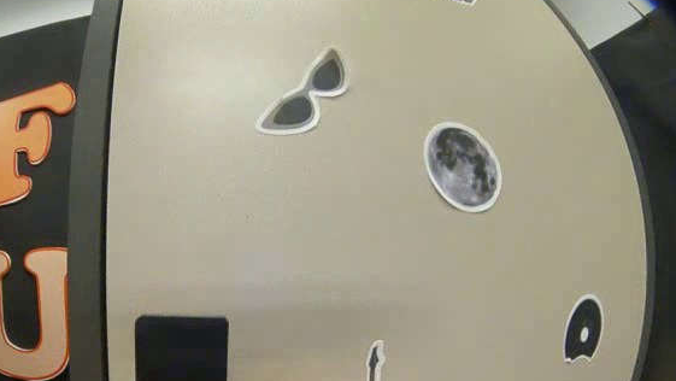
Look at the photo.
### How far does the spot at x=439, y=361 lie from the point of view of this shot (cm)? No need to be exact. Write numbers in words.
fifteen centimetres

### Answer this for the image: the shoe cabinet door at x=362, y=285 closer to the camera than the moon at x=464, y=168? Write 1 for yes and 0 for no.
1

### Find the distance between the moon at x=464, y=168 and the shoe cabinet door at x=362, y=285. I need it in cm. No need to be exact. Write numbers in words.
eight centimetres

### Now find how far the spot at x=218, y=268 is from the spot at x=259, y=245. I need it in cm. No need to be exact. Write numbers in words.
two centimetres

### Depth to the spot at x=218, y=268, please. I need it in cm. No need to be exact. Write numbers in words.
fourteen centimetres

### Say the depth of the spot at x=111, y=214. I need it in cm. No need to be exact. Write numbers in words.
thirteen centimetres

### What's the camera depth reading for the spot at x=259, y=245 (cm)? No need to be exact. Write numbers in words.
fifteen centimetres

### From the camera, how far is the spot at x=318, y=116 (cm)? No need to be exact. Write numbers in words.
seventeen centimetres

